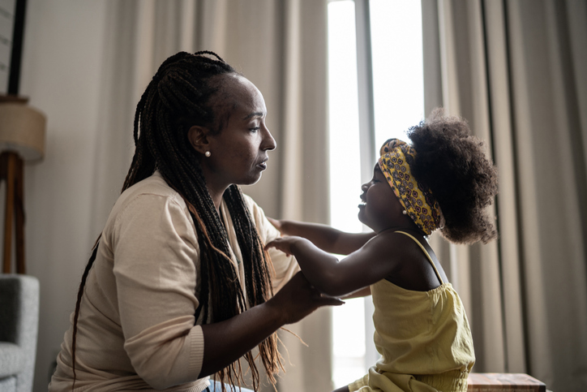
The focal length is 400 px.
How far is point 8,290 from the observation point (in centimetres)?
180

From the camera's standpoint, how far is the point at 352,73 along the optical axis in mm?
2416

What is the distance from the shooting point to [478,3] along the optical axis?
2131 mm

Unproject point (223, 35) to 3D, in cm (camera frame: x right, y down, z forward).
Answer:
(-42, -97, 241)

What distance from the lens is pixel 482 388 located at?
1.30m

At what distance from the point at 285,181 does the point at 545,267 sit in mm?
1408

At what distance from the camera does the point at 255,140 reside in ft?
3.52

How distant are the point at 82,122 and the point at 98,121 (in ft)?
0.43

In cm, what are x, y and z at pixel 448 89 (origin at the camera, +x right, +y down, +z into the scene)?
(83, -57, 214)

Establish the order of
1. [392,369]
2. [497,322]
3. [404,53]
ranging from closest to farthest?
[392,369]
[497,322]
[404,53]

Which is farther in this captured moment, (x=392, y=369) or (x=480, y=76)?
(x=480, y=76)

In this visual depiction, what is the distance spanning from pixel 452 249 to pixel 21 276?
2115 millimetres

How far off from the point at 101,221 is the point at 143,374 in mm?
1910

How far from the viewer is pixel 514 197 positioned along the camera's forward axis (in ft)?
6.70

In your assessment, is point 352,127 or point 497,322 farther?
point 352,127

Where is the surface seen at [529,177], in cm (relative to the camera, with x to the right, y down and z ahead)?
(121, -10, 205)

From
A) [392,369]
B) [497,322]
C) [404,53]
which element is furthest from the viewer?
[404,53]

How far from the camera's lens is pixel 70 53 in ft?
8.96

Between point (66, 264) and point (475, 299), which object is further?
point (66, 264)

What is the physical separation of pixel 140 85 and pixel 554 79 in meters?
2.33

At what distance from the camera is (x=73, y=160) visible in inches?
104

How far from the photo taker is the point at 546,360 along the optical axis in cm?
195

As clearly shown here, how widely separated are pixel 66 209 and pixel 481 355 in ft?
8.55
